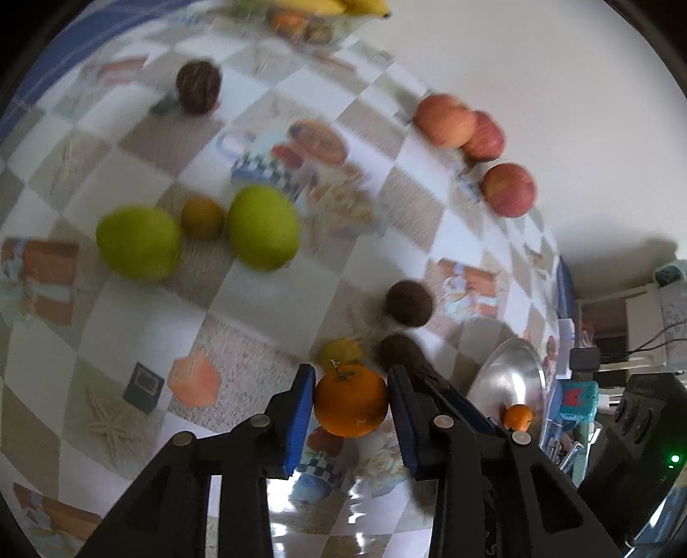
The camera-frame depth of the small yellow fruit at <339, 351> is 152 mm.
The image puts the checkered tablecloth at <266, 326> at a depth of 152 mm.
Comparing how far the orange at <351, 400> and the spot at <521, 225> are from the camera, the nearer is the orange at <351, 400>.
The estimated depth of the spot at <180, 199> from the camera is 133 mm.
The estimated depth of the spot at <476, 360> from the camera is 243 mm.
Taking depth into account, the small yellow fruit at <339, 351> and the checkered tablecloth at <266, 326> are 46 mm apart.
